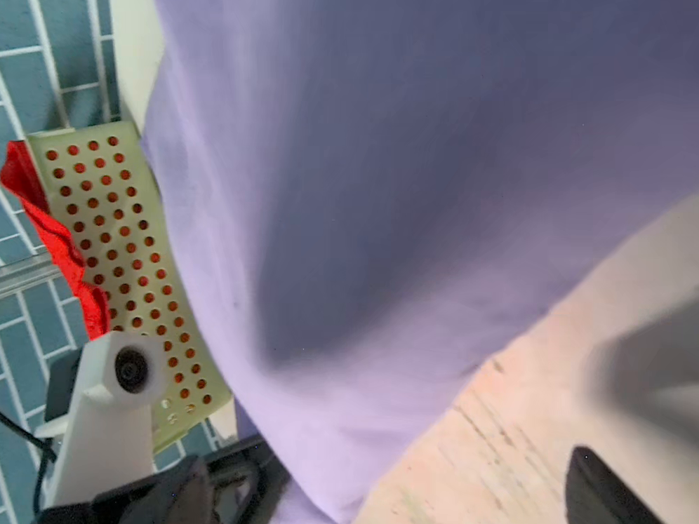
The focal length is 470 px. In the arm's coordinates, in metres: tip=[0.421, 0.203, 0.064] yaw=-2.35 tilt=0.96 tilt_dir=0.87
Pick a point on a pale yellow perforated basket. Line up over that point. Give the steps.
Pale yellow perforated basket: at (104, 200)
Spot straight below the gripper: (523, 365)
Gap right in the image ≈ -0.381 m
Gap up in the image ≈ -0.114 m (measured parallel to the ground, though from here the point appears above the landing spot)
Image right, in the arm's axes = (cos(yaw), sin(yaw)) = (cos(-2.35), sin(-2.35)) = (-0.703, -0.711)
Image up, in the arm's axes = (-sin(yaw), cos(yaw)) = (0.711, -0.703)
Move = gap right * image right + gap up * image up = -0.381 * (-0.703, -0.711) + (-0.114) * (0.711, -0.703) = (0.187, 0.351) m
New position = tip + move = (0.421, 0.203) + (0.187, 0.351) = (0.608, 0.554) m
Distance to move = sqrt(0.187^2 + 0.351^2) = 0.398 m
Lined up before the move (within 0.02 m)? 0.398 >= 0.02, so no
